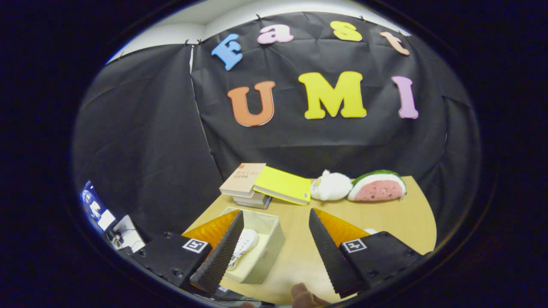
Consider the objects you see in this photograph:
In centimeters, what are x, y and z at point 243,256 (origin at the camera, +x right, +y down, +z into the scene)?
(-11.5, 37.8, 32.7)

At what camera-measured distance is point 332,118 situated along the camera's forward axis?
677 millimetres

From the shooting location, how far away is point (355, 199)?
527mm

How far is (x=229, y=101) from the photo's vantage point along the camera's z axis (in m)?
0.788

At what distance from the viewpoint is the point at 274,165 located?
2.909 ft

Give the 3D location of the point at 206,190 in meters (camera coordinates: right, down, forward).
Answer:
(-0.565, 0.301, 0.966)

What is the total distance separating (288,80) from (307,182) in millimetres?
639

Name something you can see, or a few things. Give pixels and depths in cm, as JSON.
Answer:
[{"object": "cream storage box", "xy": [267, 239], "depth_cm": 27.9}, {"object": "wooden table", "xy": [385, 214], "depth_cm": 40.3}, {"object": "white plush toy", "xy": [332, 186], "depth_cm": 54.2}, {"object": "watermelon-slice plush", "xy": [377, 185], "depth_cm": 46.1}, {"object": "white shoe", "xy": [245, 244], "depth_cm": 36.6}, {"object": "yellow book", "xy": [284, 185], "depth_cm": 61.1}]

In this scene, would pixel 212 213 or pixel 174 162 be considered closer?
pixel 212 213

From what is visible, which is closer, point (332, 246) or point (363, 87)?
point (332, 246)

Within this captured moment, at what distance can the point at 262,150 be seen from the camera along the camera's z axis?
2.830 feet

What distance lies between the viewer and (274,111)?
0.744 meters

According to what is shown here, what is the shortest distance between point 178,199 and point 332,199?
95.9 centimetres

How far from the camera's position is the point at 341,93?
600 mm

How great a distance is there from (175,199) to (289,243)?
0.808 metres

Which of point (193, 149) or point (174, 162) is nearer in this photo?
point (174, 162)

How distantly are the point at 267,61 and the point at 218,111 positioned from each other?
1.628ft

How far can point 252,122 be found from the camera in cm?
80.8
